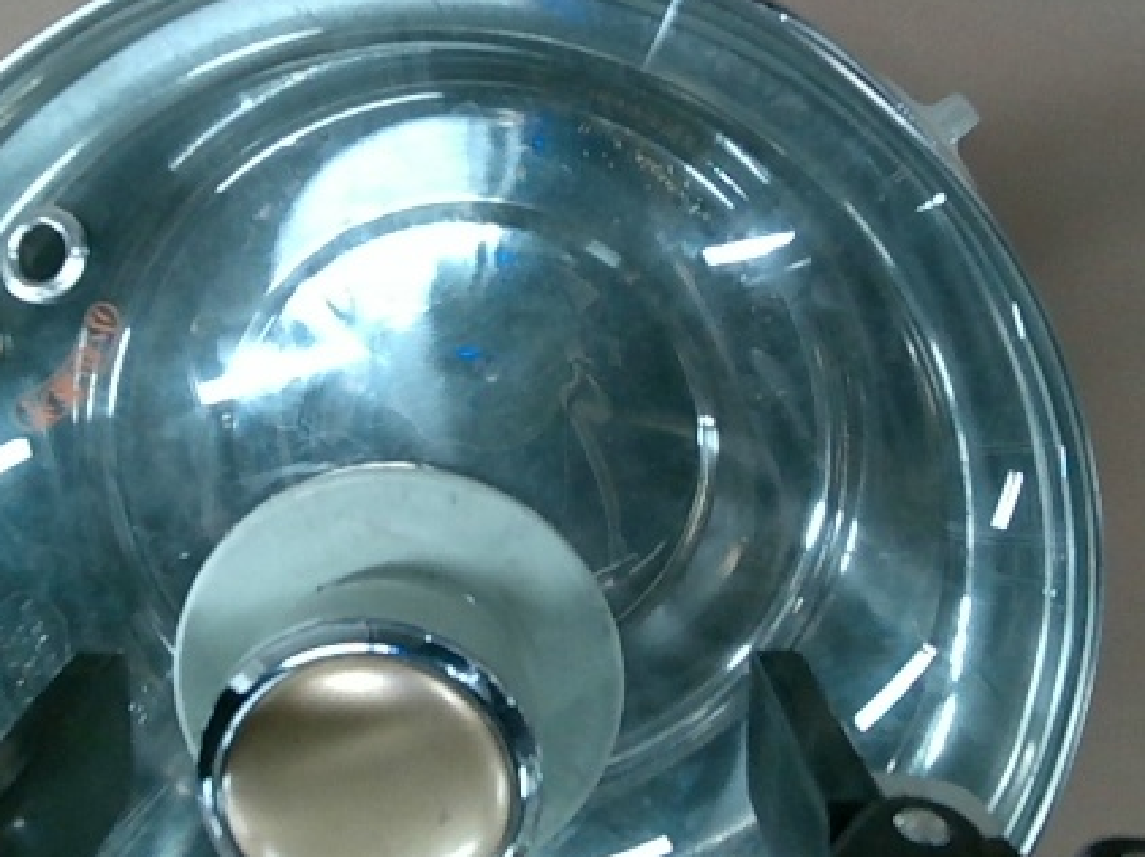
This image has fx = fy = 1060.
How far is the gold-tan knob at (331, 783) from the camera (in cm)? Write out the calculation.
True size ≈ 4.0 cm
Endpoints: (215, 783), (527, 783)
Size in pixels = 527 − 215 = 312 px
Distance from the camera = focal length × true size ÷ size in pixels = 1060 × 4.0 ÷ 312 = 13.6 cm
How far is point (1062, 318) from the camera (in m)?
0.31
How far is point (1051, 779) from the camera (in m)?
0.18
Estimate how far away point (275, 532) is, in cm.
15.4
